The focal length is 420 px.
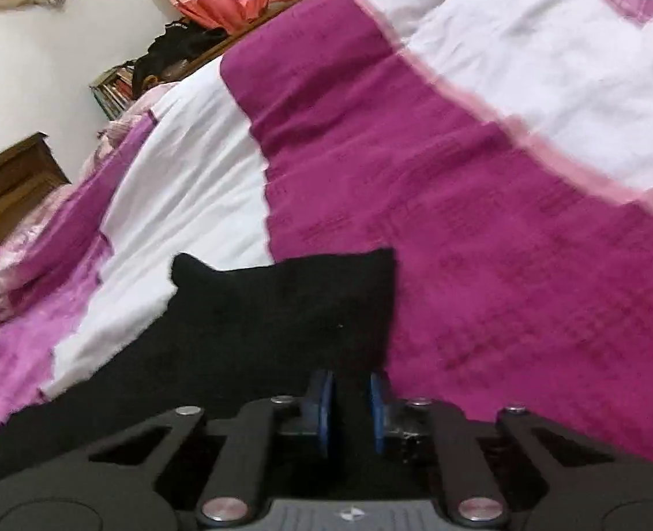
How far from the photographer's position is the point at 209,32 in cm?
204.6

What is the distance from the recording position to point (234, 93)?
47.6 cm

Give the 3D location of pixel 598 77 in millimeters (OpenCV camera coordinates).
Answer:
(182, -131, 230)

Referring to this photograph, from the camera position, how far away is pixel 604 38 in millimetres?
258

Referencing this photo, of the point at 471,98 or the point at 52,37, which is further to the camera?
the point at 52,37

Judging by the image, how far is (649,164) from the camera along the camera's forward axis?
161 millimetres

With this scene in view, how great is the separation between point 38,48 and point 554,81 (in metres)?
2.748

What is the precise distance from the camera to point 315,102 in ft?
1.441

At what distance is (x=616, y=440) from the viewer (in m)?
0.095

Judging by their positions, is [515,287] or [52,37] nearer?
[515,287]

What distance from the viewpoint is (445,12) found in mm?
414

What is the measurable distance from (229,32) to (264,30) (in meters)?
2.005

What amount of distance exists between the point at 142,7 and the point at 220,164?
8.196 ft

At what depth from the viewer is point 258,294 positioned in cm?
23.7

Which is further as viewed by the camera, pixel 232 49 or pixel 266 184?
pixel 232 49

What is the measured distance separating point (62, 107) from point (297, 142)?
2.273 m

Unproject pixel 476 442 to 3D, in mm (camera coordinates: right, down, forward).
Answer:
(28, 34, 74)

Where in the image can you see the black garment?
(292, 311)
